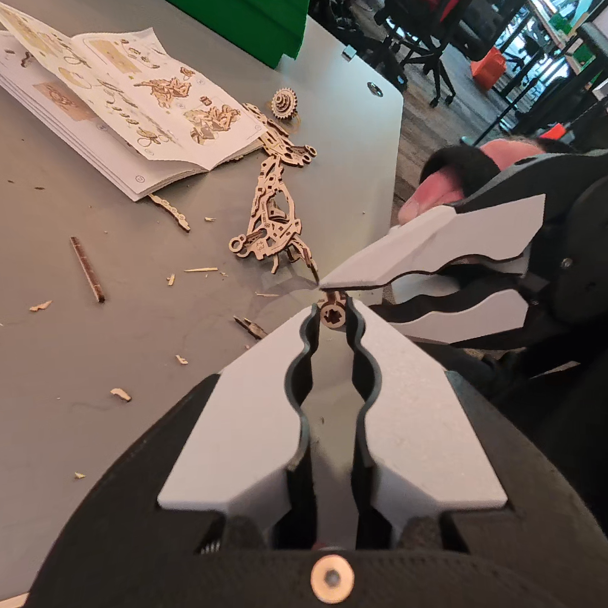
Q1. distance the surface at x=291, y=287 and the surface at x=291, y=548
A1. Around 211 millimetres.

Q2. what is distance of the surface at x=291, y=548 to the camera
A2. The surface at x=291, y=548 sits about 209 millimetres away.

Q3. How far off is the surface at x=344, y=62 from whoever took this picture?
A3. Roughly 659 millimetres.

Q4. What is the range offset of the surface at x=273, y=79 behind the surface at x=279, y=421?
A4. That's about 428 millimetres.

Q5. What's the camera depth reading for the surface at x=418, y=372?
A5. It's about 90 millimetres away.

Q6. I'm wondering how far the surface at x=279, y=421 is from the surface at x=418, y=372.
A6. Roughly 40 millimetres in a straight line.

